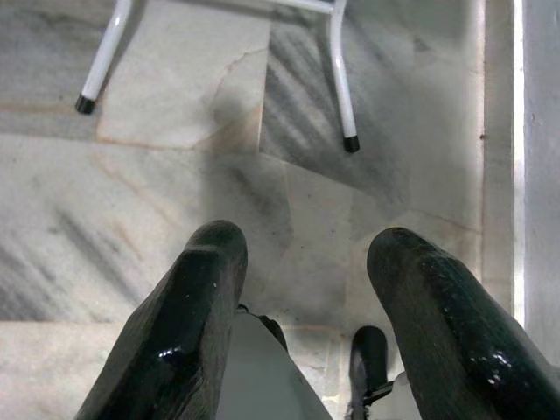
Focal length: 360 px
**Question:** Work out how far point x=145, y=215 is from the camera's viewpoint. A rough figure will do. Answer in a sentence.
**Answer:** As far as I can tell, point x=145, y=215 is 64 centimeters from the camera.

**Question:** How distant is point x=145, y=215 from point x=192, y=175? A rough figure will do. Answer in a sentence.
**Answer:** Point x=192, y=175 and point x=145, y=215 are 11 centimeters apart.

**Question:** Which one is farther, camera-wise: point x=199, y=262 or point x=86, y=332? Answer in a sentence.
**Answer:** Given point x=199, y=262 and point x=86, y=332, the farther one from the lens is point x=86, y=332.

**Question:** How long would a straight line from point x=86, y=332 to point x=199, y=262 be? A rough figure will do. Answer in a sentence.
**Answer:** The direct distance between point x=86, y=332 and point x=199, y=262 works out to 66 centimeters.

**Question:** Estimate the distance from the camera to point x=192, y=175. A rough figure will do. Answer in a sentence.
**Answer:** Seen from the camera, point x=192, y=175 lies at a depth of 66 centimeters.

**Question:** Point x=284, y=235 — depth? A rough figure will do. Answer in a sentence.
**Answer:** Measured from the camera, point x=284, y=235 is 68 centimeters away.

